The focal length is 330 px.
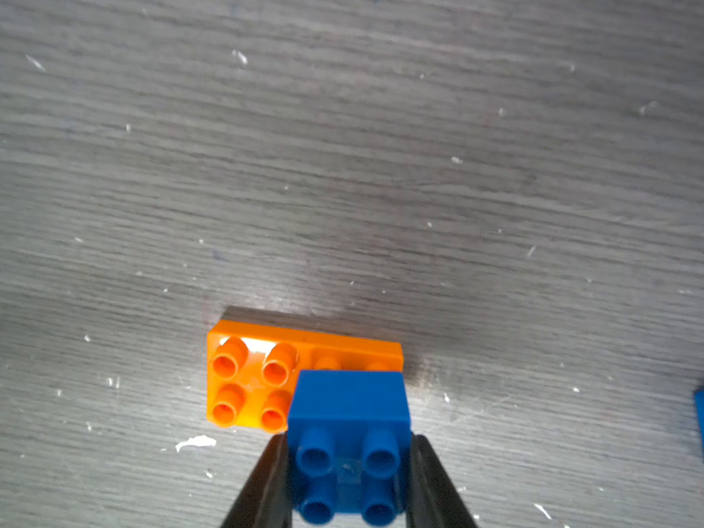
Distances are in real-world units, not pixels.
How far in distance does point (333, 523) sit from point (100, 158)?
0.149 metres

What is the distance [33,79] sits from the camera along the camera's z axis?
101 millimetres

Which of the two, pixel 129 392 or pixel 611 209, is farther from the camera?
pixel 129 392

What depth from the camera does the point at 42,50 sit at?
0.325ft

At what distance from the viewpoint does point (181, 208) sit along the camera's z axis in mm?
107

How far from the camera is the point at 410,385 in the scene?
116 mm

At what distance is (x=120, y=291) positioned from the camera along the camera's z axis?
0.116m

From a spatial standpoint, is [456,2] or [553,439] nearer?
[456,2]

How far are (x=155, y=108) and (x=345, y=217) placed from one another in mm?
64

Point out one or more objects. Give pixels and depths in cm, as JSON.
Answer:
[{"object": "orange rectangle brick", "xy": [252, 384], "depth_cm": 11.0}, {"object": "table", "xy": [359, 169], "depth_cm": 10.0}, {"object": "blue square brick", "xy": [348, 405], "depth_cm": 8.6}]

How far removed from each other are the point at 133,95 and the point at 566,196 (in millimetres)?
133

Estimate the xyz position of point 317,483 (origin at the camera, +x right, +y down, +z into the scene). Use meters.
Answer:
(-0.009, 0.051, 0.083)

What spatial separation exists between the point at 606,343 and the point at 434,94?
94mm

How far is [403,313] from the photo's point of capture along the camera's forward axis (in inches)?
4.34

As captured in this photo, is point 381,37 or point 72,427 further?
point 72,427

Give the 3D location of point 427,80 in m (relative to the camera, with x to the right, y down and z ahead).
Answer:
(0.022, -0.049, 0.093)

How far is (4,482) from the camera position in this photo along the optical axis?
14.0 cm

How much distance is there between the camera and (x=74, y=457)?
134 mm
